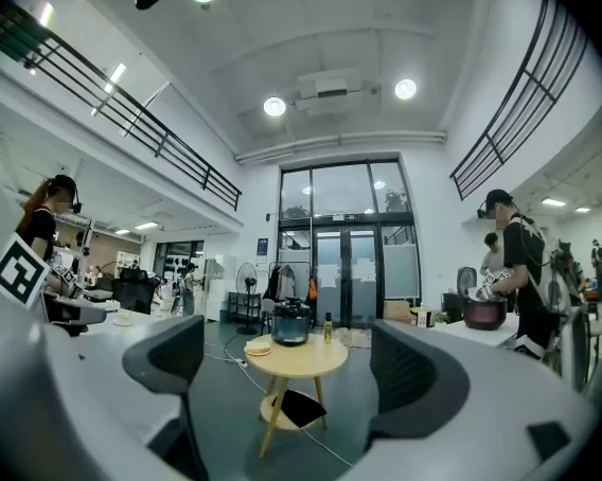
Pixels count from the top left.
Between pixel x=315, y=217 and pixel x=228, y=377, the nearer to the camera turns out to be pixel x=228, y=377.
The vector from pixel x=376, y=116 to pixel x=240, y=113 has a length of 3.99 m.
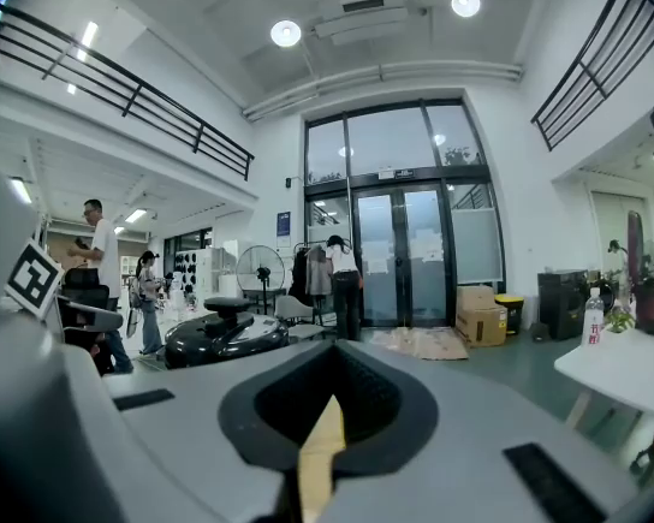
Between pixel x=229, y=212 and pixel x=445, y=158, the nearer to the camera turns out to be pixel x=445, y=158.
The vector from pixel x=495, y=150 to pixel x=458, y=149 has a length of 0.69 m.
